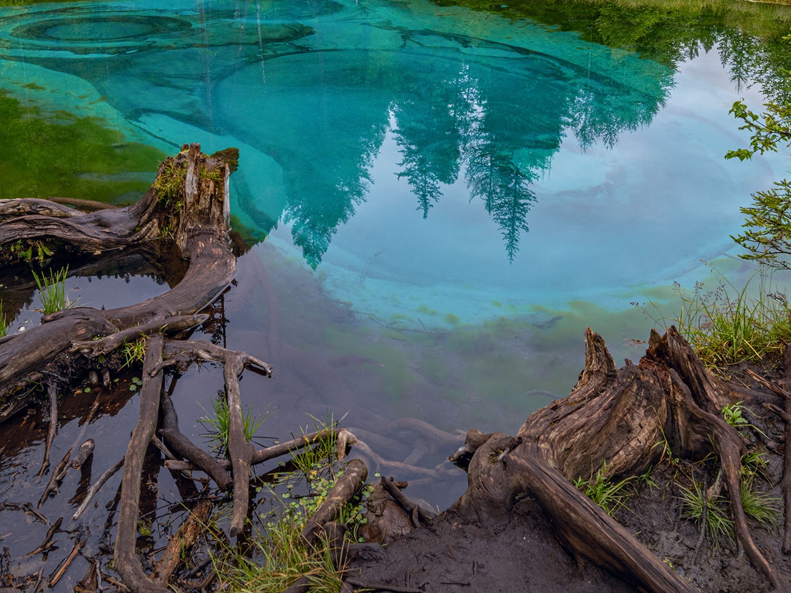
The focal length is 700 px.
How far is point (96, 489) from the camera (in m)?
2.789
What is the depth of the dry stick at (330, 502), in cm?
263.9
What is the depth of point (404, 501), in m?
2.756
